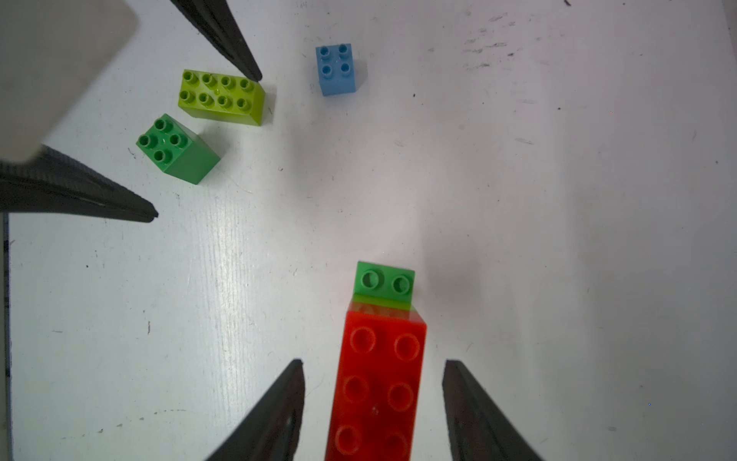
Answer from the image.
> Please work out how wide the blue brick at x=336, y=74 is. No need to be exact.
3cm
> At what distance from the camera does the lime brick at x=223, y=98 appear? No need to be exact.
22cm
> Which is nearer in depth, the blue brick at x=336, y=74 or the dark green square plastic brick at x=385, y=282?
The dark green square plastic brick
